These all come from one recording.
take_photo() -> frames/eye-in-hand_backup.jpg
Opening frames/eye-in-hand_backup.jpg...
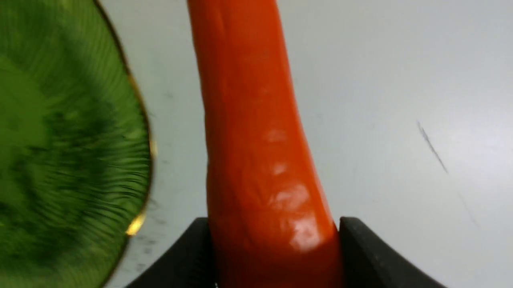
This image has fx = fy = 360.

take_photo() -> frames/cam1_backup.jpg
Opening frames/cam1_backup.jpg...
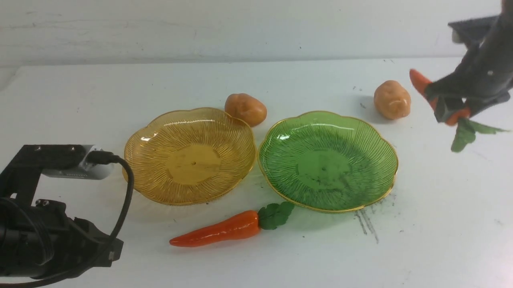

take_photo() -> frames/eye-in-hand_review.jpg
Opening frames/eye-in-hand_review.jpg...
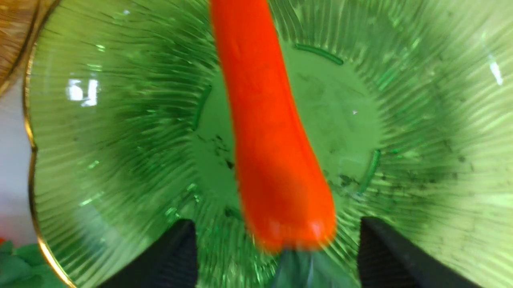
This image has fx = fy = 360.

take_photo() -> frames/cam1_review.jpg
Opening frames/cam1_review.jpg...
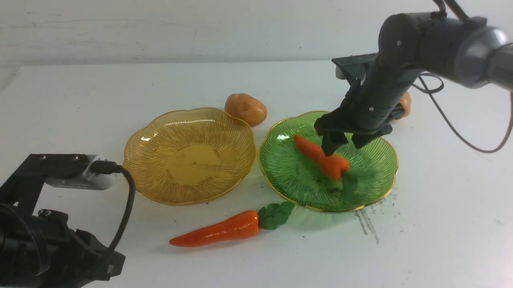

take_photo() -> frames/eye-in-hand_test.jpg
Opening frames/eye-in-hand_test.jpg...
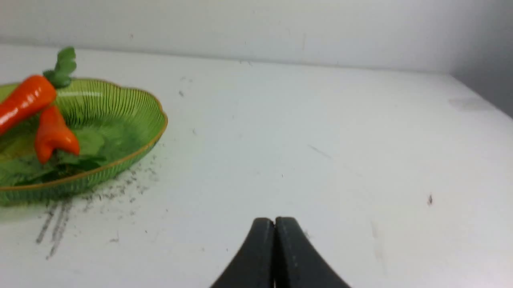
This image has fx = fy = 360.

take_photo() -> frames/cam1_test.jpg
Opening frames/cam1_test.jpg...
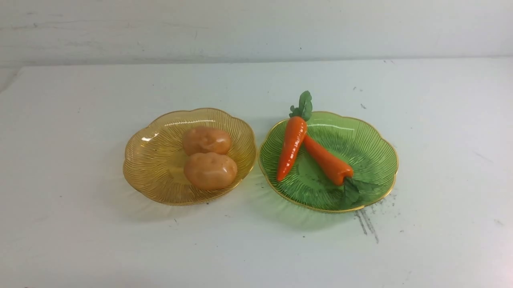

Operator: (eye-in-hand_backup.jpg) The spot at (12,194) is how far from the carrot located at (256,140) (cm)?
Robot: 22.7
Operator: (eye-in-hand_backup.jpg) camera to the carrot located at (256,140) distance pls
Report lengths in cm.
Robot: 9.8
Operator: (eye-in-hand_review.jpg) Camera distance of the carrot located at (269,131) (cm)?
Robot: 16.5
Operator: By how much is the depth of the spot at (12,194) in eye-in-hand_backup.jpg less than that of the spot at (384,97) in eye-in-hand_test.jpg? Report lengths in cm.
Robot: 39.4
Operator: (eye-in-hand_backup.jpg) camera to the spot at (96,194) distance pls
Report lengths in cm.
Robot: 24.5
